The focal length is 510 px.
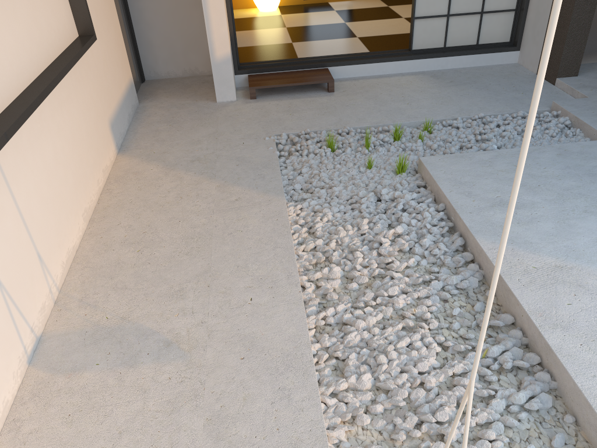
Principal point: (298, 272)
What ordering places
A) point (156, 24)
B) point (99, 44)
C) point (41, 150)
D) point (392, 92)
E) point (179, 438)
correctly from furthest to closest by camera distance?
point (156, 24), point (392, 92), point (99, 44), point (41, 150), point (179, 438)

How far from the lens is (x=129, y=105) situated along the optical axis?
4001 millimetres

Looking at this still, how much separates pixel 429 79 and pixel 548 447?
3.59 metres

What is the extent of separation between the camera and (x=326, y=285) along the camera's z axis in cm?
230

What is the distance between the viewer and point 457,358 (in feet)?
6.32

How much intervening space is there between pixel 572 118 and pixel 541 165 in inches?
34.3

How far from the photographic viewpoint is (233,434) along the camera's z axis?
5.48 ft

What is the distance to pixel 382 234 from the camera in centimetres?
255

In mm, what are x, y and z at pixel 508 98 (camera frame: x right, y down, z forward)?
(1619, -1343, 3965)

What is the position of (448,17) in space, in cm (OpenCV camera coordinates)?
(130, -221, 446)

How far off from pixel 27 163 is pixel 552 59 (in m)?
3.94

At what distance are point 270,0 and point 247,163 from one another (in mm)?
4038

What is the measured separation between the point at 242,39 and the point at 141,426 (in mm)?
4681

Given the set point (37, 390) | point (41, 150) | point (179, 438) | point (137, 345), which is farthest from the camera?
point (41, 150)

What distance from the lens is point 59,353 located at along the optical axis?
2005mm

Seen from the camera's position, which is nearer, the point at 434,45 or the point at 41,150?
the point at 41,150

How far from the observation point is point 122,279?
2371mm

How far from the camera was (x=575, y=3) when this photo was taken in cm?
378

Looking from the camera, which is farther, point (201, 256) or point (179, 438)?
point (201, 256)

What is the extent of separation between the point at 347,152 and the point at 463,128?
927 mm

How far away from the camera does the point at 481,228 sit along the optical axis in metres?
2.44

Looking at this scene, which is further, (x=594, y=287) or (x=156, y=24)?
(x=156, y=24)

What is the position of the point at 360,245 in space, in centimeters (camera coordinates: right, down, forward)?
(30, -13, 253)
